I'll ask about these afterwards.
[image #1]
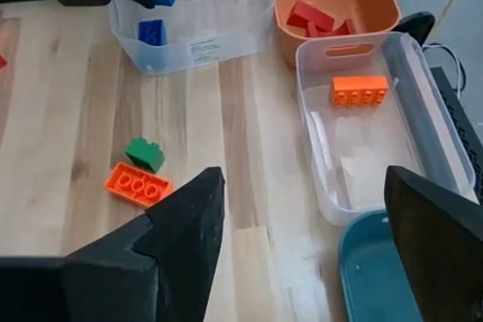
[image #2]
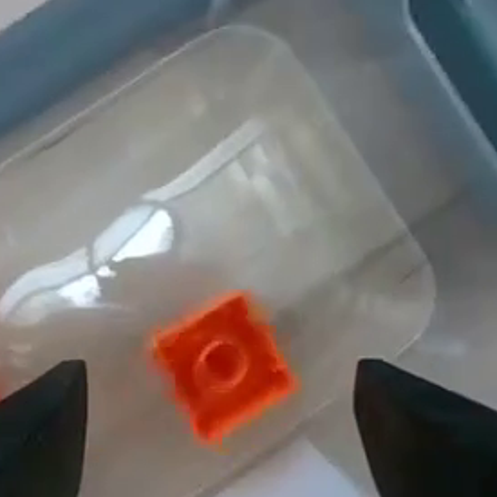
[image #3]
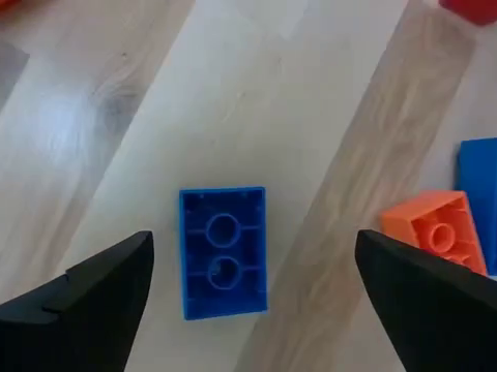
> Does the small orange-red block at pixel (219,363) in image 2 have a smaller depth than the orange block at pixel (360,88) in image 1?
Yes
